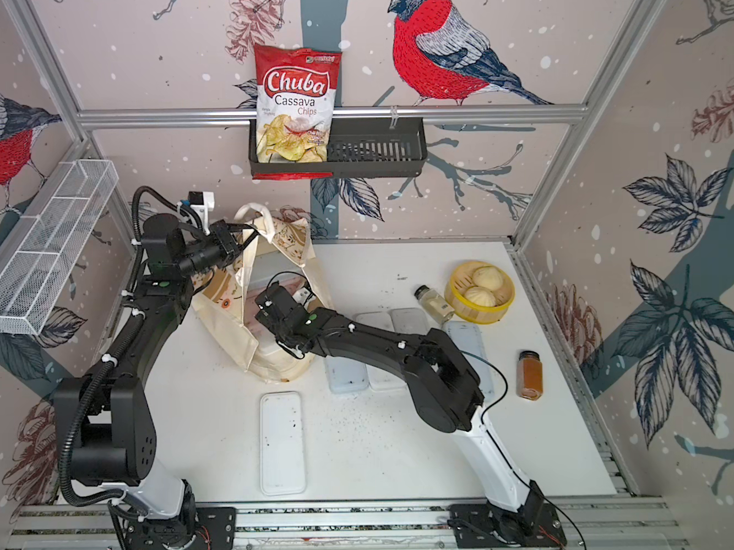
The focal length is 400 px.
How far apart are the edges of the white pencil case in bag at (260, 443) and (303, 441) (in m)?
0.089
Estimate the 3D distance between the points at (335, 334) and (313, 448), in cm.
32.0
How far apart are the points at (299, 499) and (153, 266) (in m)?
0.521
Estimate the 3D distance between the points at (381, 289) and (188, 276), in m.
0.599
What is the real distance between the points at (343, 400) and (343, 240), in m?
0.538
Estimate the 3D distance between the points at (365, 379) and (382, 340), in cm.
32.2
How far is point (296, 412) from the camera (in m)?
0.865
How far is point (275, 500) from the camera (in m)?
0.772
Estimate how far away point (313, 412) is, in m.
0.893
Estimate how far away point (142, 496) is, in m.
0.540
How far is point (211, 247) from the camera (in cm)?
72.5
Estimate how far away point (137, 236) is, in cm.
63.5
